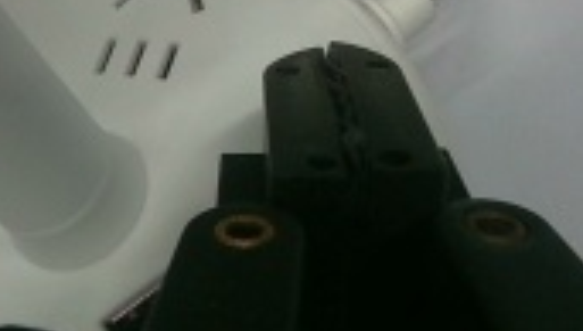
Operator: please estimate depth for the spot at pixel (66, 1)
(A) 29.4 cm
(B) 14.3 cm
Robot: (B) 14.3 cm
Operator: What's the distance from my viewpoint to the spot at pixel (83, 46)?
(A) 13.7 cm
(B) 23.3 cm
Robot: (A) 13.7 cm
Operator: The spot at pixel (369, 18): less than 20 cm from camera?
(A) No
(B) Yes
Robot: (B) Yes
Operator: What's farther from the viewpoint: the spot at pixel (155, 80) or the spot at pixel (243, 223)?
(A) the spot at pixel (243, 223)
(B) the spot at pixel (155, 80)
Robot: (B) the spot at pixel (155, 80)
